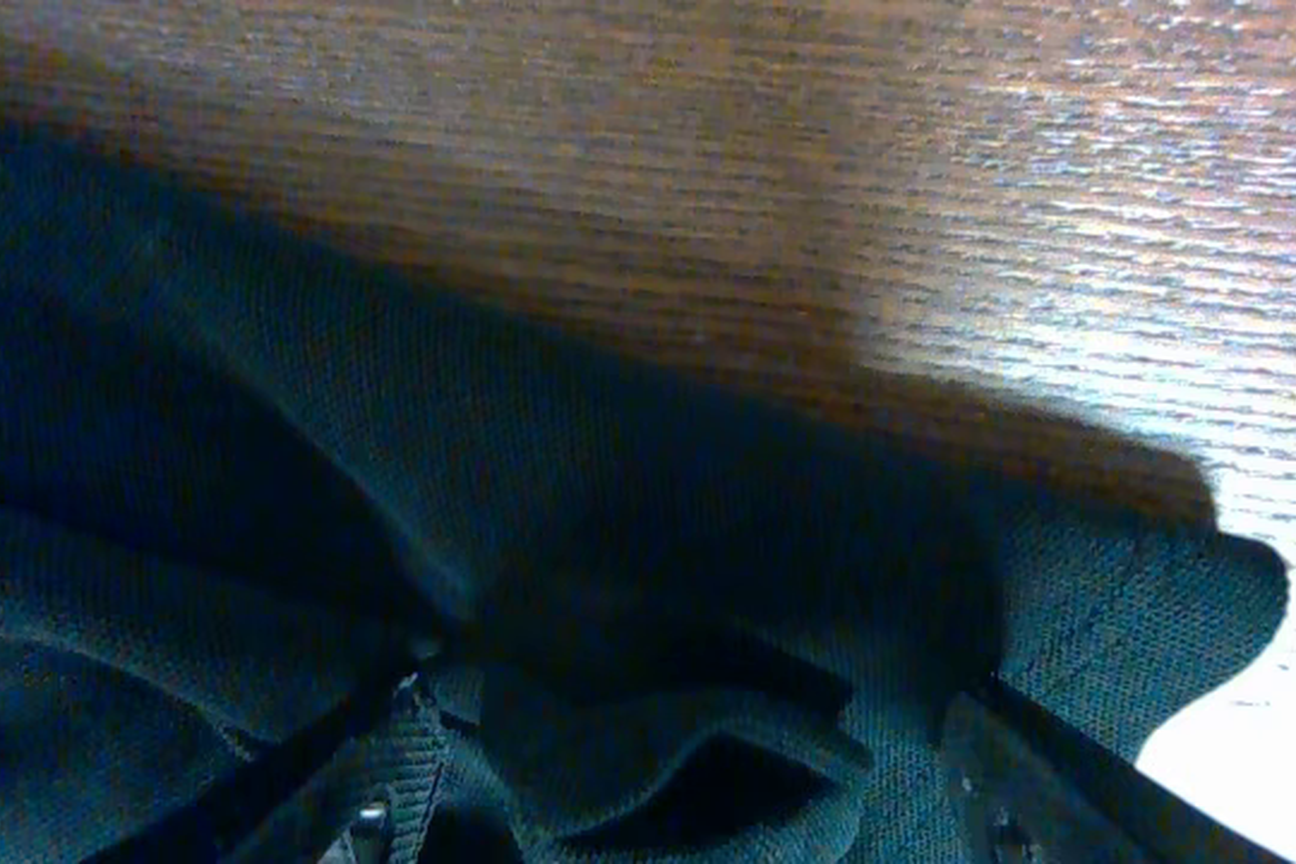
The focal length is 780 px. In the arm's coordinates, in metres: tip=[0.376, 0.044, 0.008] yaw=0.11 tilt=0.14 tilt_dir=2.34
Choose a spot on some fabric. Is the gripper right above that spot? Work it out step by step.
Fabric: pixel (289, 466)
Where the gripper would land: (687, 714)
Gap right in the image ~ -0.051 m
Gap up in the image ~ 0.028 m
Image right, in the arm's axes = (cos(yaw), sin(yaw)) = (cos(0.11), sin(0.11)) = (0.994, 0.110)
Image up, in the arm's axes = (-sin(yaw), cos(yaw)) = (-0.110, 0.994)
Move = gap right * image right + gap up * image up = -0.051 * (0.994, 0.110) + 0.028 * (-0.110, 0.994) = (-0.054, 0.022) m
Goal = tip + move = (0.376, 0.044) + (-0.054, 0.022) = (0.322, 0.066) m
Length of the move = sqrt((-0.054)**2 + 0.022**2) = 0.058 m
Lined up (within 0.02 m)? 0.058 >= 0.02, so no
